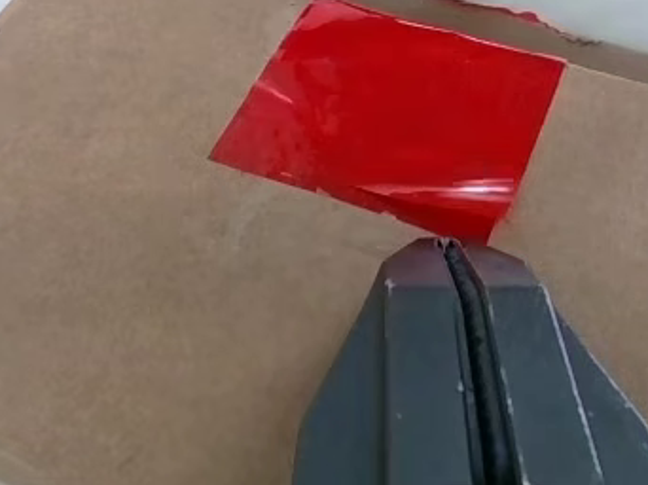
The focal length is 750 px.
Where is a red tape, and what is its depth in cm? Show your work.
Location: (381, 112)
Edge pixels: (264, 70), (529, 156)
Size in the image = sqrt((529 - 264)^2 + (156 - 70)^2) = 279 px
True size: about 4.6 cm
Distance from the camera = focal length * true size / size in the image = 750 * 4.6 / 279 = 12.4 cm
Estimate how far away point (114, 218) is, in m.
0.11
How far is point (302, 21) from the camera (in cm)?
13.1
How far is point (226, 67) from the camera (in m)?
0.13
